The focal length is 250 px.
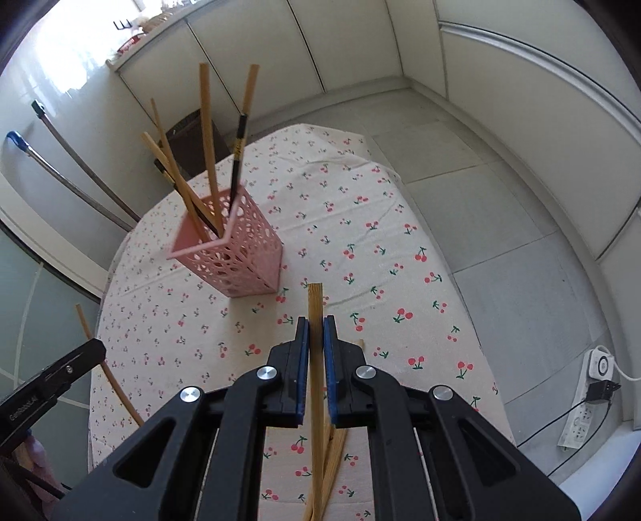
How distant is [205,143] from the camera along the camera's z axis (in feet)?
0.540

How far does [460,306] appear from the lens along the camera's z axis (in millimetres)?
195

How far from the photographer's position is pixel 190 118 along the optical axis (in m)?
0.864

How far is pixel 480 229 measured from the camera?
19.25 inches

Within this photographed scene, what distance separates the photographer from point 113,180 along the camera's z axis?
0.621 meters

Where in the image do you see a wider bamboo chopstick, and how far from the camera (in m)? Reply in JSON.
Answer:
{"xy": [316, 384], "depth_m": 0.113}

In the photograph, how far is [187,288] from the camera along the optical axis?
316mm

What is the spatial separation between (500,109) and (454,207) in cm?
33.4

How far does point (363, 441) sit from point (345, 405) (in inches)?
5.77

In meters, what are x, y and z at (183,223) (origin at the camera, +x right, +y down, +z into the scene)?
(-0.134, -0.043, 0.223)

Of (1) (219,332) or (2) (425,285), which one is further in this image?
(1) (219,332)

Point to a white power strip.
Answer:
(580, 420)

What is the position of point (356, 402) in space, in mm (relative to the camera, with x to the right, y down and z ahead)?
(12, 41, 65)

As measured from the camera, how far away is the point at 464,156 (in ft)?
2.025

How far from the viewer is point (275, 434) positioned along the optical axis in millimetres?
186

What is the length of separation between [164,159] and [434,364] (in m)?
0.328

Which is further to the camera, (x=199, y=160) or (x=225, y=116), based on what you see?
(x=225, y=116)

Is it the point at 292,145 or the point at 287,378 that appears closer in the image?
the point at 287,378

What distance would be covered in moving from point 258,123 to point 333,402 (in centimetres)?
124.2
